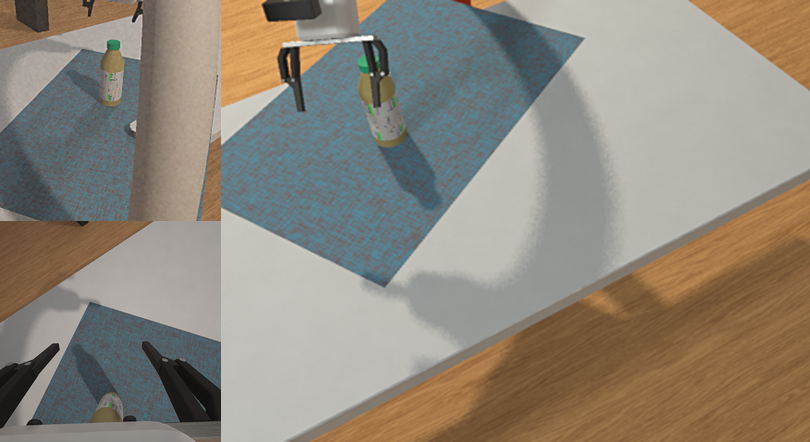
From the point at (x=29, y=408) to the bottle at (x=108, y=409) it is 24.6 cm.
Measured from the camera, the farther of the point at (x=29, y=408) and the bottle at (x=108, y=409) is the point at (x=29, y=408).
Depth-wise, of the point at (x=216, y=351) and the point at (x=94, y=238), the nearer is the point at (x=216, y=351).
The Euclidean distance from the point at (x=143, y=354) to the point at (x=216, y=351) measures 18.6 cm.
